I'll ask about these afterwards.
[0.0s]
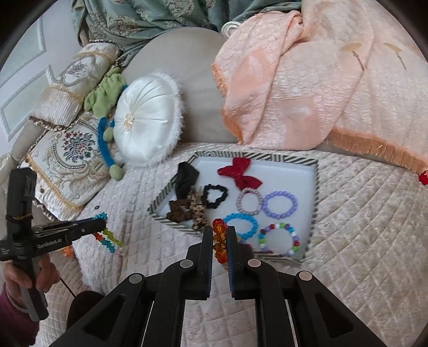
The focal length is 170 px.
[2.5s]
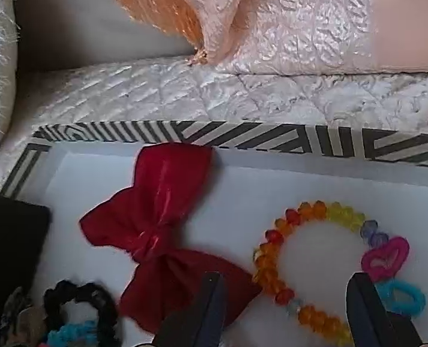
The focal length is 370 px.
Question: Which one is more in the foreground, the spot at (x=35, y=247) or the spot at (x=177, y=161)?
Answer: the spot at (x=177, y=161)

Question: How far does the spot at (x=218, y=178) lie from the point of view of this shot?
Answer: 20.7 centimetres

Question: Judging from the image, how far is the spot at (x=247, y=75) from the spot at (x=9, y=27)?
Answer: 24.7 centimetres

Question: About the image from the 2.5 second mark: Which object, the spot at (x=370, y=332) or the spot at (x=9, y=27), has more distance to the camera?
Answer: the spot at (x=9, y=27)

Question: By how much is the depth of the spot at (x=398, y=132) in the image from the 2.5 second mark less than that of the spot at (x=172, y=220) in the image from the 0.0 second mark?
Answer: 19.2 centimetres

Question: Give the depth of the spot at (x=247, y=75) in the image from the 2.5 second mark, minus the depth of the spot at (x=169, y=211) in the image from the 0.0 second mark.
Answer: -10.5 centimetres

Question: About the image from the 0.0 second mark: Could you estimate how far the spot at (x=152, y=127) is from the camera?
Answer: 49.2 centimetres

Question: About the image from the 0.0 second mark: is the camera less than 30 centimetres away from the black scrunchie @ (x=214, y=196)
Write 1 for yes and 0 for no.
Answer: 0

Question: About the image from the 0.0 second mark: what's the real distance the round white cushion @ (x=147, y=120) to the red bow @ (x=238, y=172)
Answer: 36.4 centimetres

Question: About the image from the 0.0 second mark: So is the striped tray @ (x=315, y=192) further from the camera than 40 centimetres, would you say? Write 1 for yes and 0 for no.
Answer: 0

